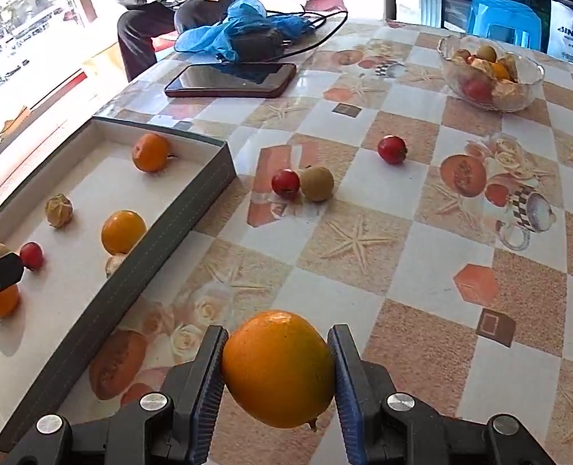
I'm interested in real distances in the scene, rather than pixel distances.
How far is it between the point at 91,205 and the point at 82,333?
15.1 centimetres

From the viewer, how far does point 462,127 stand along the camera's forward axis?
0.993 feet

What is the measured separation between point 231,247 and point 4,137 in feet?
6.04

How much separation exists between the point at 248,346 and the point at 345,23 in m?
0.57

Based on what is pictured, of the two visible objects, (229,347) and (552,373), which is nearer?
(229,347)

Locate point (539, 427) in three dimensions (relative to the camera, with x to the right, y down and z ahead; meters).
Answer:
(0.145, 0.109, 0.140)

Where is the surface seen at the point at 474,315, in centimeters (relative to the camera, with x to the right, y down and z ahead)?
(11.5, 5.0, 19.2)

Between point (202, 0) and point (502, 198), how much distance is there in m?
1.28

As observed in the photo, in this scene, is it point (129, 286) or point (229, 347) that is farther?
point (129, 286)

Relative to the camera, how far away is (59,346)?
17.4 centimetres

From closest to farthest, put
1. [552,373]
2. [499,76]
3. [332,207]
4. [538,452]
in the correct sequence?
[538,452] → [552,373] → [332,207] → [499,76]

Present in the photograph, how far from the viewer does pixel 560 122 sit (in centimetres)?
29.8

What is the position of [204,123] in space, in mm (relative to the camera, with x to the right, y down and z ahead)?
(-87, -117, 358)

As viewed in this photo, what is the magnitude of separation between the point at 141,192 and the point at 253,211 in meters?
0.11

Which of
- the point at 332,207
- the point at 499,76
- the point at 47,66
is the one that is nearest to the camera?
the point at 332,207

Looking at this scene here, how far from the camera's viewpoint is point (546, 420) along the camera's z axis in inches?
5.55

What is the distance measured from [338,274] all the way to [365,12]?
1469 mm

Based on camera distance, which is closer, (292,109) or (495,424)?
(495,424)

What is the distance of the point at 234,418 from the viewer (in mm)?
174

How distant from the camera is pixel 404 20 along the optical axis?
4.197ft

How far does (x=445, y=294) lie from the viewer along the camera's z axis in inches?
8.00

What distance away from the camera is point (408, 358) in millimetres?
183

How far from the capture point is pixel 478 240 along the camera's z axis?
0.736 feet
